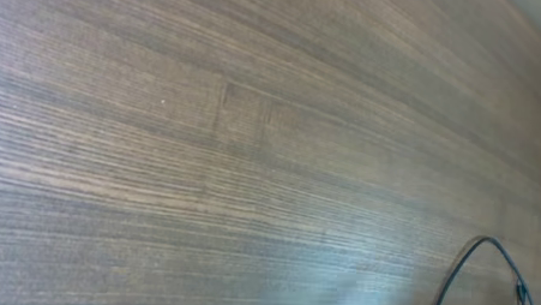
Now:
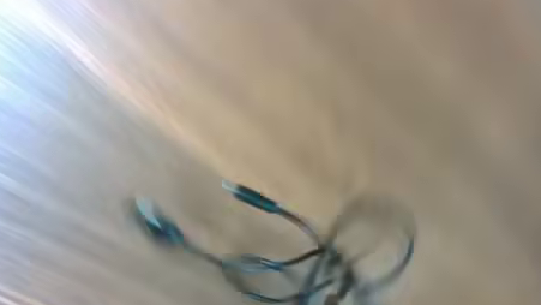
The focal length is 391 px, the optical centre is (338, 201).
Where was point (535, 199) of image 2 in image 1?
[452, 115]
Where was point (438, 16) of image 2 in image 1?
out of view
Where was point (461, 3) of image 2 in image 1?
out of view
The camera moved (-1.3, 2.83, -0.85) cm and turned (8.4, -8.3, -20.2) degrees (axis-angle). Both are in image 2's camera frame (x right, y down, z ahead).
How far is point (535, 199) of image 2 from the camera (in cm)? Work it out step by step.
Same point in image 1: (452, 115)
Lens distortion: small
Corrected for the turn = (452, 115) rotated by (-8.4, 8.3, 20.2) degrees = (528, 226)
Shift in y = 226 - 199 = 27 px
Pixels from centre = 226 - 201 = 25 px
Depth = (focal length * move down - pixels from centre * move ahead) / shift = (391 * 2.83 - 25 * (-0.85)) / 27 = (1106.53 - (-21.25)) / 27 = 1127.78 / 27 = 41.8 cm
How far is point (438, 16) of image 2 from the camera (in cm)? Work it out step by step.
Same point in image 1: out of view, so can't triangulate
Estimated depth ≈ 34.9 cm
